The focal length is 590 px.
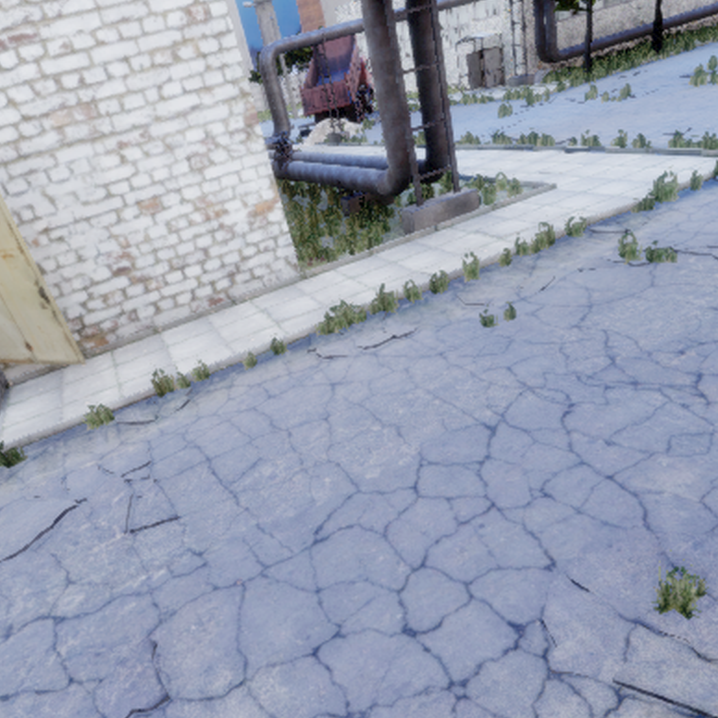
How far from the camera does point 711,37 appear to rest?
3530 centimetres

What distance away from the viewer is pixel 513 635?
164 inches

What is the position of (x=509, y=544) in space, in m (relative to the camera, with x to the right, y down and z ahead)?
(1.29, 1.62, 4.98)

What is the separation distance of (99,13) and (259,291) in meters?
5.44

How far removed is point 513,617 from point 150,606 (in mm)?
3244

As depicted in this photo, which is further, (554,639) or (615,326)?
(615,326)

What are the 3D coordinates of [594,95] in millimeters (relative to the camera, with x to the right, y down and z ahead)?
(9872, -10876, 26717)

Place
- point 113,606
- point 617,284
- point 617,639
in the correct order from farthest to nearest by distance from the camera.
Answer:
point 617,284
point 113,606
point 617,639

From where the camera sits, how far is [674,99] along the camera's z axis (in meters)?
22.4

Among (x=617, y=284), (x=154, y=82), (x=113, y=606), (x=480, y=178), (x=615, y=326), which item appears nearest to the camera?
(x=113, y=606)

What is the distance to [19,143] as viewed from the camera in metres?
10.8

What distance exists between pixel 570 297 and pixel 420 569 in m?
5.80

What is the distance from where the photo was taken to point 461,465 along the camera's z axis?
20.1 ft

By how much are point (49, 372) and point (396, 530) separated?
29.6ft

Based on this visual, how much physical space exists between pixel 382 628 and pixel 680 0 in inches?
1989

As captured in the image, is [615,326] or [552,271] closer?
[615,326]

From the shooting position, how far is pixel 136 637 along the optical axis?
4.89m

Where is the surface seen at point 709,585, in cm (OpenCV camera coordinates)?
(255, 167, 422)

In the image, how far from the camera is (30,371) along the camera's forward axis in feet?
39.0

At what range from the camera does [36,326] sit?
10.3m

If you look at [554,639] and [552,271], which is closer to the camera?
[554,639]

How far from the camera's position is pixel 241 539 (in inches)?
228

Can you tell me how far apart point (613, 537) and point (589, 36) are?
117 ft
